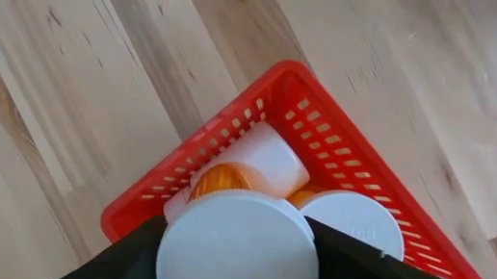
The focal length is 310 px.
For the TCP to aim directly at the basket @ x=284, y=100, the required in-plane correction is 27 millimetres right and 36 millimetres up.
The Euclidean distance from the gripper fingertips to the white cap @ x=237, y=264 is 30 millimetres.
From the lens, the basket is about 148 millimetres away.
